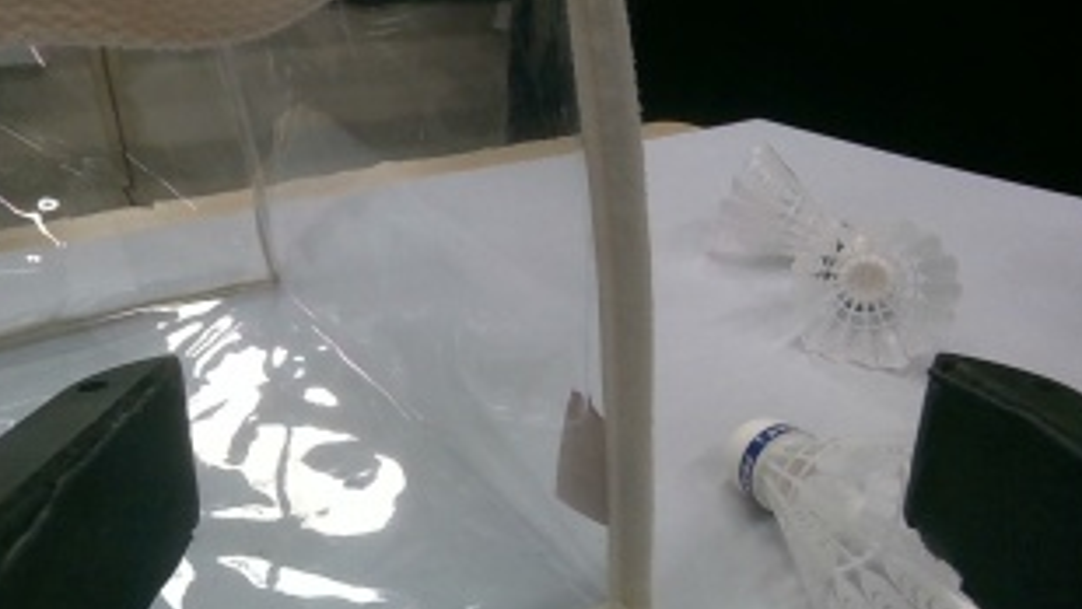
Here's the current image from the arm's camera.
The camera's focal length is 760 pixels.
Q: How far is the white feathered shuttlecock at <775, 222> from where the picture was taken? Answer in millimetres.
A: approximately 386 millimetres
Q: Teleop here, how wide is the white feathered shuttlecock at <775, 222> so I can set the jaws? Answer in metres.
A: approximately 0.04 metres
